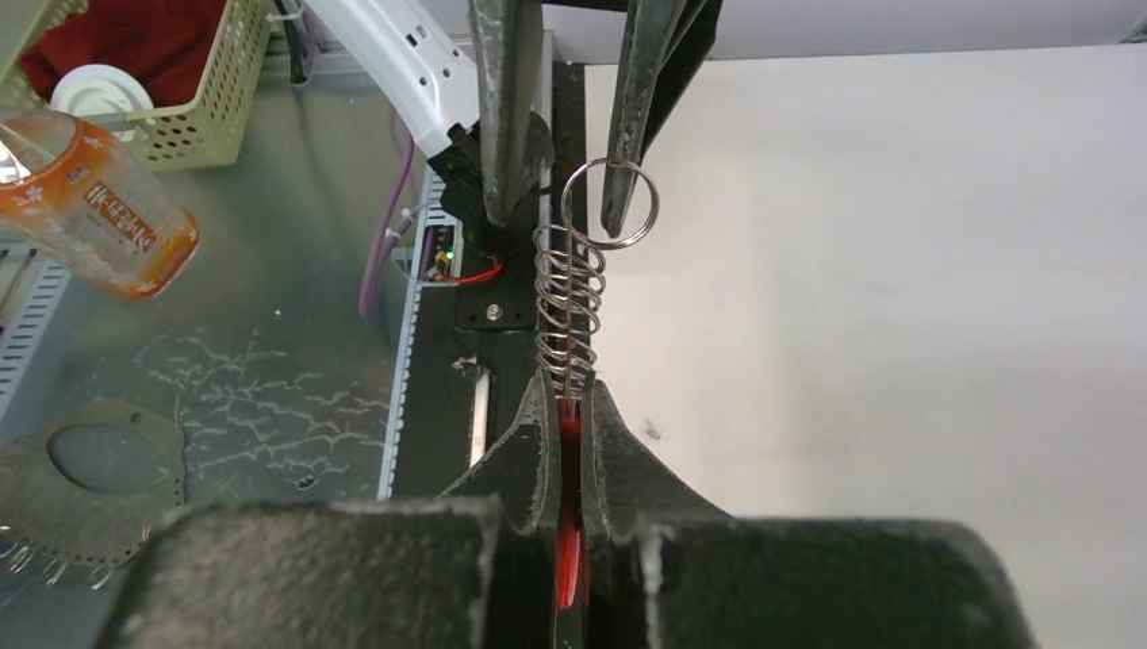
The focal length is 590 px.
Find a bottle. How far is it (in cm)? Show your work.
Position in the image: (94, 210)
Edge pixels: (46, 251), (122, 144)
Span in pixels = √((122 − 46)² + (251 − 144)²) = 131 px
Actual span ≈ 10.2 cm
Distance = focal length × actual span ÷ span in pixels = 590 × 10.2 ÷ 131 = 45.9 cm
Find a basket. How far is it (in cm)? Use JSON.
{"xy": [188, 135], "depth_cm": 57.6}
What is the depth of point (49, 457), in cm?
46.6
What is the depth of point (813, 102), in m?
0.633
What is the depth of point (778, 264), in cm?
53.4
